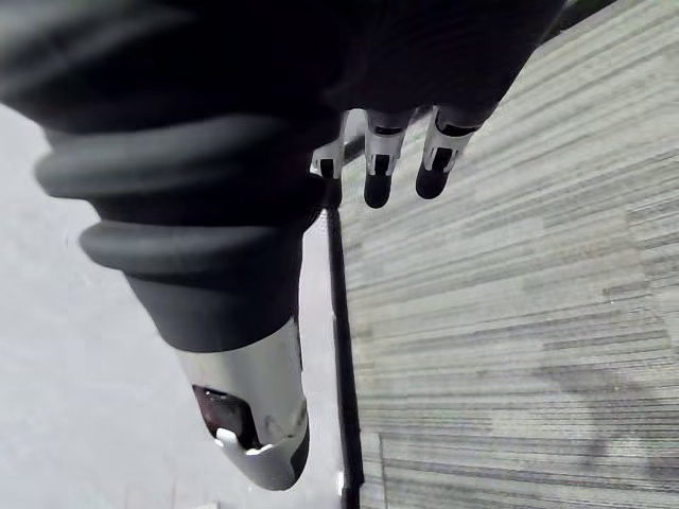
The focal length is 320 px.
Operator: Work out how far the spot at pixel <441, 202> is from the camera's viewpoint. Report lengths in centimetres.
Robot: The spot at pixel <441, 202> sits about 73.5 cm away.
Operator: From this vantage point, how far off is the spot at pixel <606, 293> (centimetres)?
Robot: It's 49.9 cm away.
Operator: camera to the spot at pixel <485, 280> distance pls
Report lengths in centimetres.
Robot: Estimated at 63.2 cm.
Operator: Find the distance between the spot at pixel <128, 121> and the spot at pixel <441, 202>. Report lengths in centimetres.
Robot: They're about 75.7 cm apart.
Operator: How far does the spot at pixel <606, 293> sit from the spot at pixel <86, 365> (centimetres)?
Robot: I get 75.5 cm.
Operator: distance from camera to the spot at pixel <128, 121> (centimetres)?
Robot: The spot at pixel <128, 121> sits about 4.2 cm away.
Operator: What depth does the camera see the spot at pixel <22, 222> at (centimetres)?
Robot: 40.9 cm, roughly.
